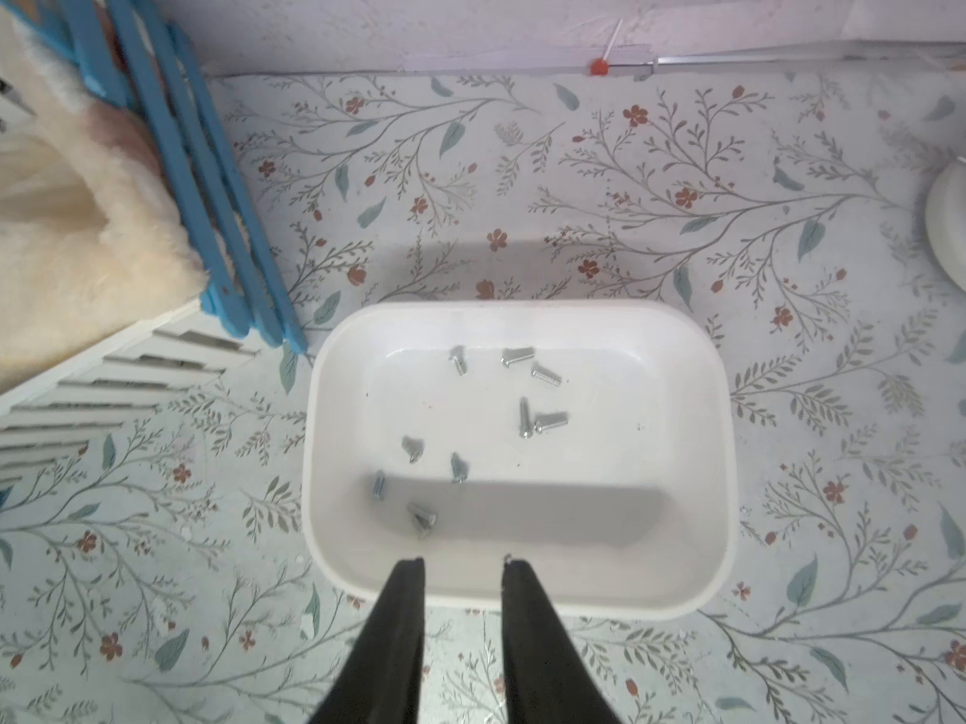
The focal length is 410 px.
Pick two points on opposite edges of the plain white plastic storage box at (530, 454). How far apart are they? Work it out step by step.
Physical size: about 24.7 cm
Edges: (305, 443), (735, 464)
Size in the image = sqrt((735 - 305)^2 + (464 - 443)^2) = 431 px
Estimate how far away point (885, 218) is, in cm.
29.6
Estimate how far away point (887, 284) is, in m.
0.289
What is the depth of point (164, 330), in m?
0.240
